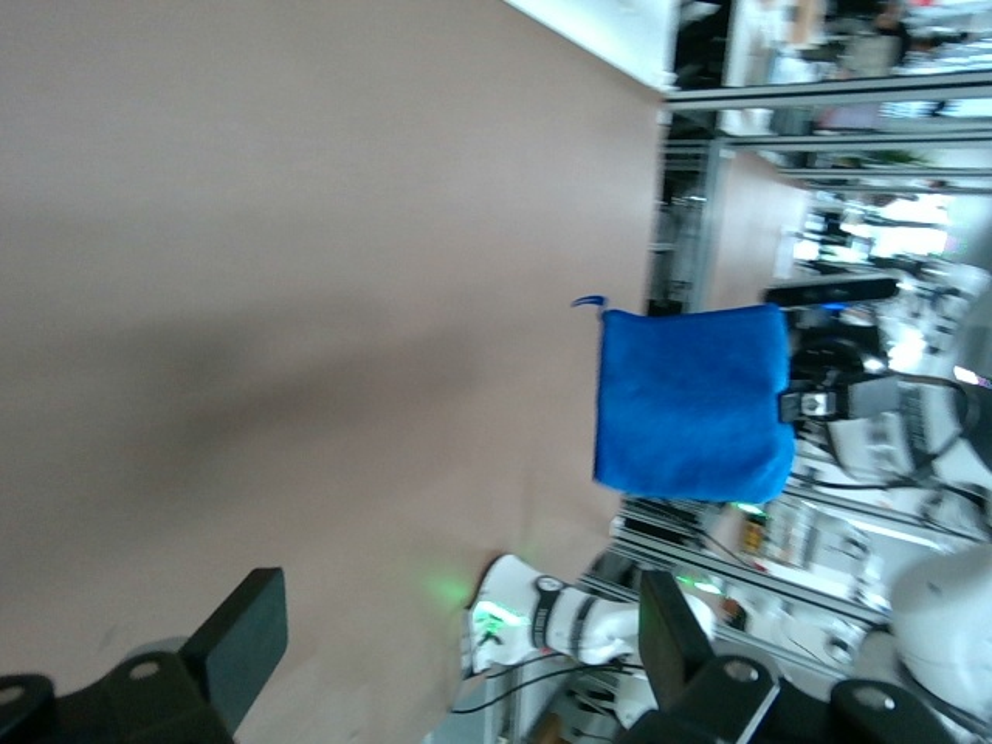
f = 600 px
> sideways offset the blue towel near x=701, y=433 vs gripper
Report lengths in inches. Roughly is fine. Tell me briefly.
Maybe 6in right.
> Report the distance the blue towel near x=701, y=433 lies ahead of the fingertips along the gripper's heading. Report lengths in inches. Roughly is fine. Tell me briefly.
That'd be 9in.
